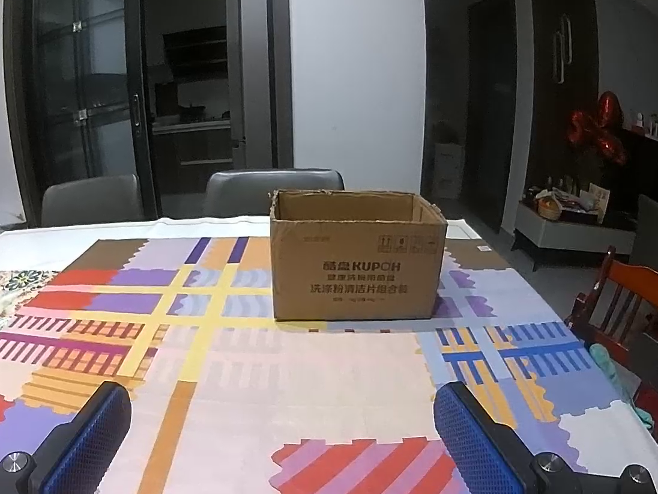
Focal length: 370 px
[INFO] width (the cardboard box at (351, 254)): 23 centimeters.
